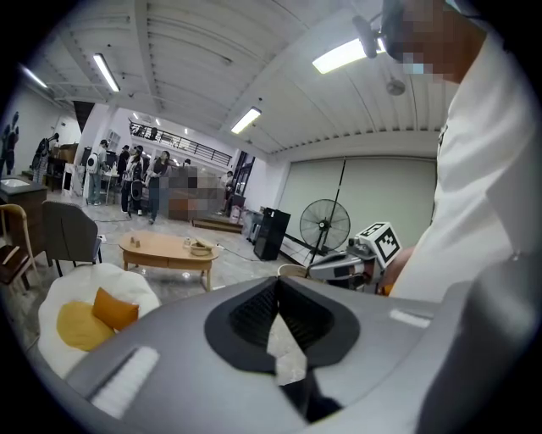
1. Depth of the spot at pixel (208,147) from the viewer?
Seen from the camera, the spot at pixel (208,147) lies at a depth of 6.65 metres.
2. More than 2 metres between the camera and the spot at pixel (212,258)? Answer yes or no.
No.
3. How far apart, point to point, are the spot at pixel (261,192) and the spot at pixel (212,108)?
The distance of the spot at pixel (261,192) from the spot at pixel (212,108) is about 3.01 metres.
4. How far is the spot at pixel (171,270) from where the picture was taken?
From where the picture was taken, the spot at pixel (171,270) is about 1.25 metres away.
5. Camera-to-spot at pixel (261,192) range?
The z-distance from the camera to the spot at pixel (261,192) is 4.58 metres.
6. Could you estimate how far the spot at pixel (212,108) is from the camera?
From the viewpoint of this photo, the spot at pixel (212,108) is 2.28 metres away.
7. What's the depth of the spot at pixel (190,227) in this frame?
Measured from the camera, the spot at pixel (190,227) is 2.94 metres away.
